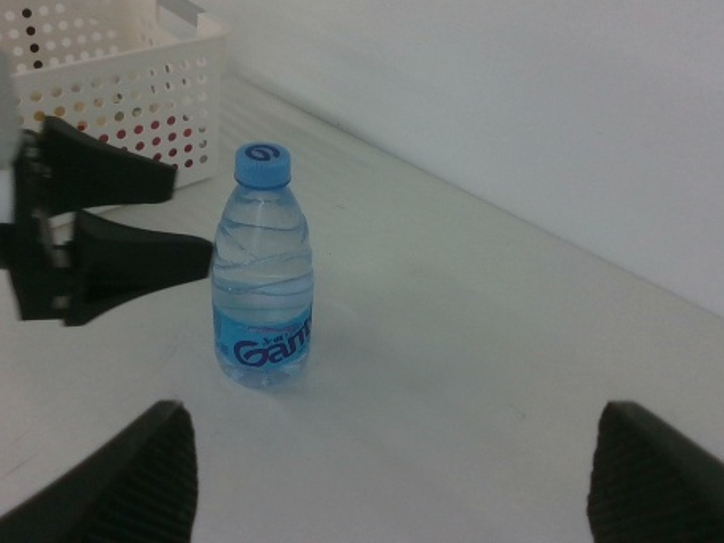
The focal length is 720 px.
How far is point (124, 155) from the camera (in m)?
0.40
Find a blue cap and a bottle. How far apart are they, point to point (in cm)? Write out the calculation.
Blue cap: pixel (263, 158), depth ≈ 40.2 cm
Bottle: pixel (263, 282), depth ≈ 42.9 cm
Offset in the image plane ≈ 7.0 cm
Depth offset = 42.9 - 40.2 = 2.7 cm
Distance = √(offset in the image plane² + depth offset²) = √(7.0² + 2.7²) = 7.5 cm
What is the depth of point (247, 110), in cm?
83.6
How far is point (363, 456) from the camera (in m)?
0.45
